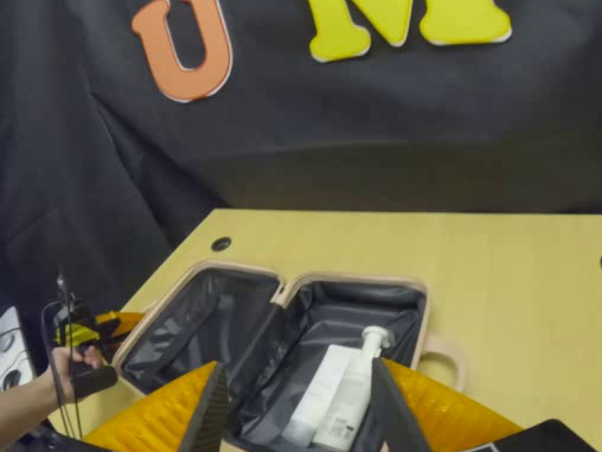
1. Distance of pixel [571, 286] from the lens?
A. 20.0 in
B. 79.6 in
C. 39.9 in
A
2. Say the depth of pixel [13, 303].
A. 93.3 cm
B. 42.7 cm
A
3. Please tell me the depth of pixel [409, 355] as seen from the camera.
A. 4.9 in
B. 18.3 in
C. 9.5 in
B
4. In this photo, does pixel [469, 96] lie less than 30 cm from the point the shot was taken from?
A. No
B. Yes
A
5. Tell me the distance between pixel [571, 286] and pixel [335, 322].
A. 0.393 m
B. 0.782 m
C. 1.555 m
A
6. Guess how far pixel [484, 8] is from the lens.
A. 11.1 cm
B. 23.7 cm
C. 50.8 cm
C
